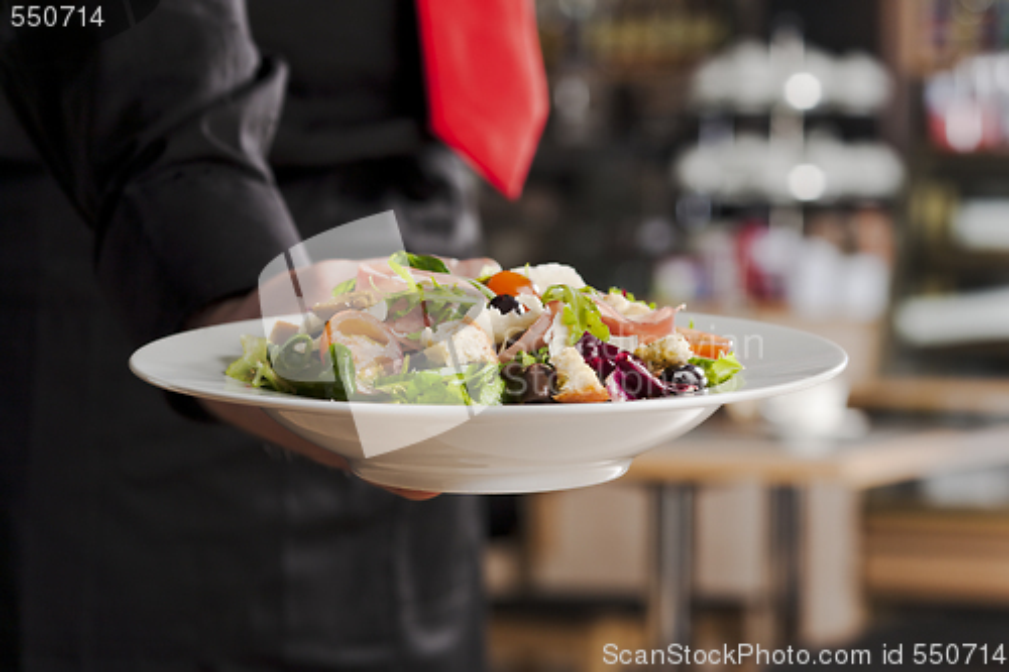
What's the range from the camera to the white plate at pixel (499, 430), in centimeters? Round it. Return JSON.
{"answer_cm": 53}
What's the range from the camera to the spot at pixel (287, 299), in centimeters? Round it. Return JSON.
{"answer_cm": 63}
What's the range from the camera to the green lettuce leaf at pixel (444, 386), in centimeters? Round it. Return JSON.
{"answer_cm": 55}
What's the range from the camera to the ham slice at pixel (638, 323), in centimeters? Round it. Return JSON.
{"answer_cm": 62}
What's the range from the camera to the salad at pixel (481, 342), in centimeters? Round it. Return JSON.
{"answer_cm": 58}
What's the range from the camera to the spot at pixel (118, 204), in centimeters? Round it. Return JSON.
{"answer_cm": 69}
